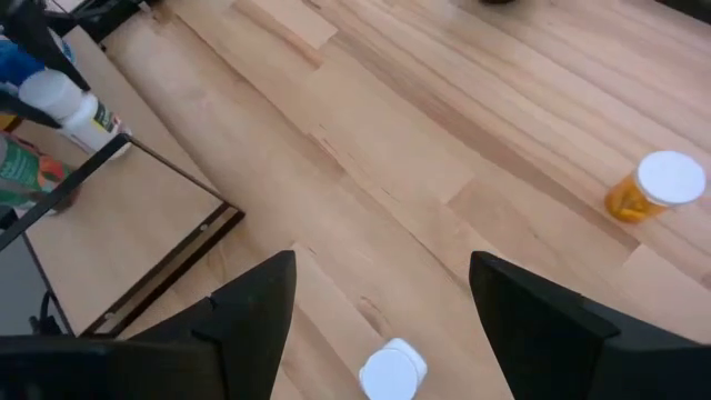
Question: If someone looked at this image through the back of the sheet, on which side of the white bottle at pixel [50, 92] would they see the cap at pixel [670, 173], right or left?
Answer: left

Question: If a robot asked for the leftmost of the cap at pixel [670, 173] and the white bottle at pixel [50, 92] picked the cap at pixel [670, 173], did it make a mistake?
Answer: yes

